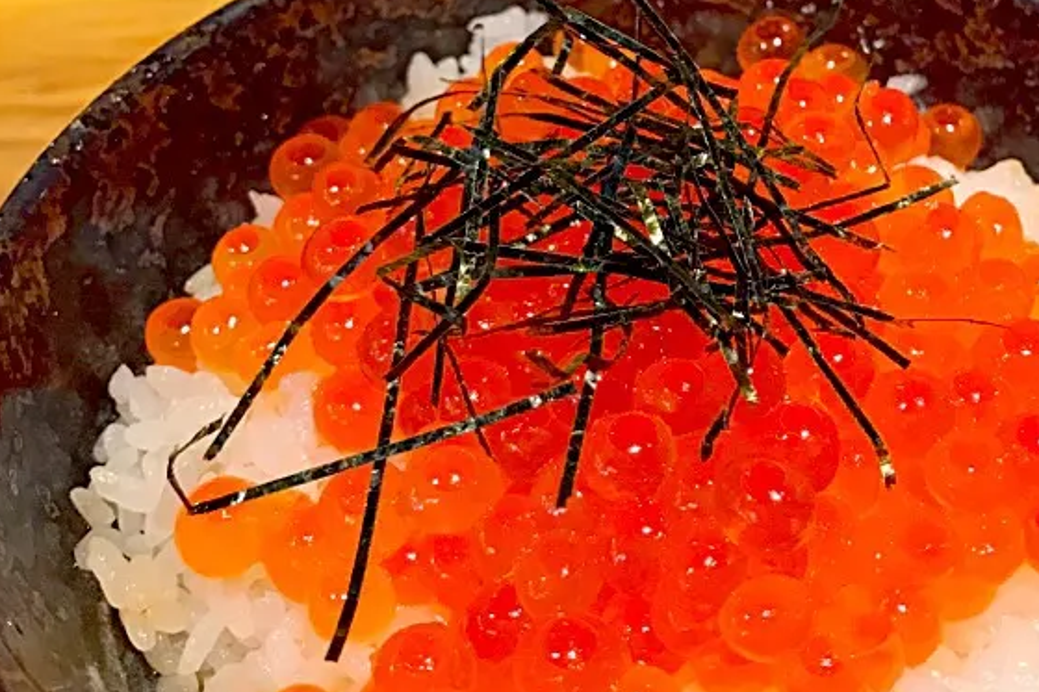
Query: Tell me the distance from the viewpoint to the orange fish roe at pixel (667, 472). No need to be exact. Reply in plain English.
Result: Approximately 21 cm.
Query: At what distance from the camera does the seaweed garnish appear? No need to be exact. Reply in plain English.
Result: It's 23 cm away.
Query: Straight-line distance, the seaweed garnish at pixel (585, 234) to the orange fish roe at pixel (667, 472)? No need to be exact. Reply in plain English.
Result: Best guess: 3 cm.
